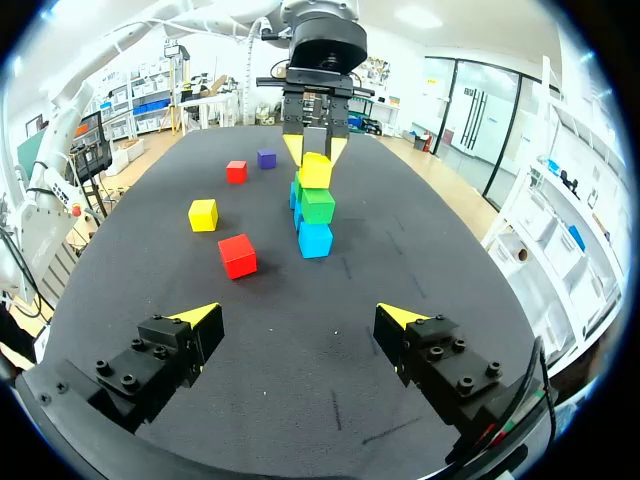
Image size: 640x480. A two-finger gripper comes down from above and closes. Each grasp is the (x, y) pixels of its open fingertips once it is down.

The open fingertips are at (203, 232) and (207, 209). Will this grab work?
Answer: Yes

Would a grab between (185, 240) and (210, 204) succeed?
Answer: Yes

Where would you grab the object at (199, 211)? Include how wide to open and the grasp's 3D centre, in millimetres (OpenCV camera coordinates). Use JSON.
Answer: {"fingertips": [[186, 221], [224, 219]], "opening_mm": 53, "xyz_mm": [-132, -16, 255]}

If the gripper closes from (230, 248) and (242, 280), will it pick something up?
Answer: Yes

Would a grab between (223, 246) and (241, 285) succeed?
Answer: Yes

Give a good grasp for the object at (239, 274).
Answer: [[214, 270], [261, 254]]

